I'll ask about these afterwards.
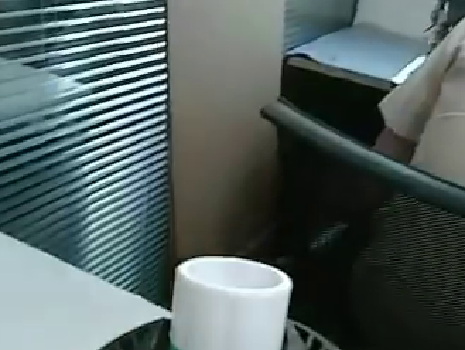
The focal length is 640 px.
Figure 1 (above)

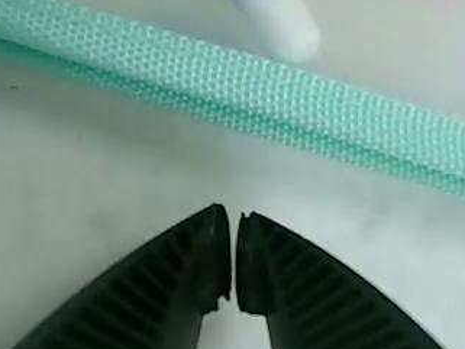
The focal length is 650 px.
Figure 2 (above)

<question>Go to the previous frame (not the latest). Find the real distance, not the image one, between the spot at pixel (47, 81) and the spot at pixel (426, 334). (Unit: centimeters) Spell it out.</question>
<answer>sixty-four centimetres</answer>
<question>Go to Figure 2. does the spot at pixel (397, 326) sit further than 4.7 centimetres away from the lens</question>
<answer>yep</answer>
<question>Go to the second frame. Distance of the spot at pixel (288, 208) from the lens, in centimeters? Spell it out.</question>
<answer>sixteen centimetres</answer>
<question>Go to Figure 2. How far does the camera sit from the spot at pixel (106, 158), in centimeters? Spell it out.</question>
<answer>sixteen centimetres</answer>
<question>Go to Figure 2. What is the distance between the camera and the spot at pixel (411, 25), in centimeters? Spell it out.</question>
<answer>sixteen centimetres</answer>
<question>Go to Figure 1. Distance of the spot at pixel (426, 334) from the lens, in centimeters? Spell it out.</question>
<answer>seventy-nine centimetres</answer>
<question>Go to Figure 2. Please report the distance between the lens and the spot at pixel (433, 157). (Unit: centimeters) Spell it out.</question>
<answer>thirteen centimetres</answer>
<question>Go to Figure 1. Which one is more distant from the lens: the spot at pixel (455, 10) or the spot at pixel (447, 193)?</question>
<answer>the spot at pixel (455, 10)</answer>
